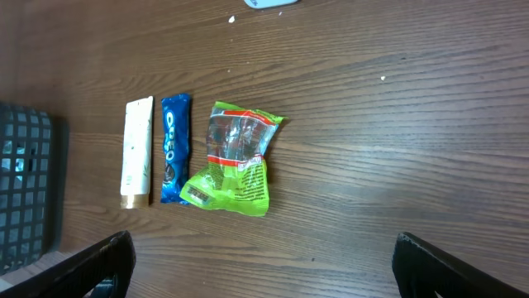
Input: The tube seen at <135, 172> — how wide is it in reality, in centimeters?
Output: 5.3 cm
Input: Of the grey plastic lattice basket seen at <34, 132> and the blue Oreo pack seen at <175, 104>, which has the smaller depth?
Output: The blue Oreo pack
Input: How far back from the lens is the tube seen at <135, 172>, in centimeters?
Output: 49.1 cm
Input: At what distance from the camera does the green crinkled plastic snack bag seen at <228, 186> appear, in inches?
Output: 15.4 in
